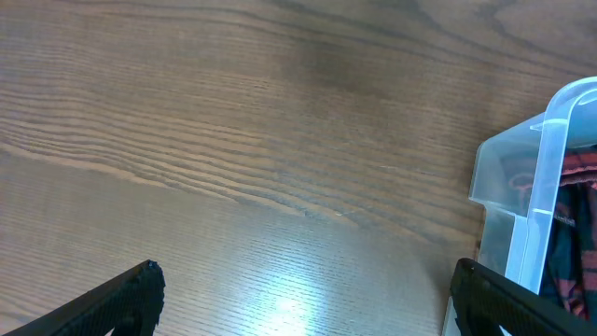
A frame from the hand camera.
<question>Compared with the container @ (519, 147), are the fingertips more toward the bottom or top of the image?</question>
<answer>The fingertips are closer to the bottom edge than the container @ (519, 147).</answer>
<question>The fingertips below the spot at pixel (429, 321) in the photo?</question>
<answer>No.</answer>
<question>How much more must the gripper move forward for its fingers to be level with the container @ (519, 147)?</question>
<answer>5.9 inches from the fingertips.</answer>
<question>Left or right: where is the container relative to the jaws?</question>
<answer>Right, as far as I can tell.</answer>
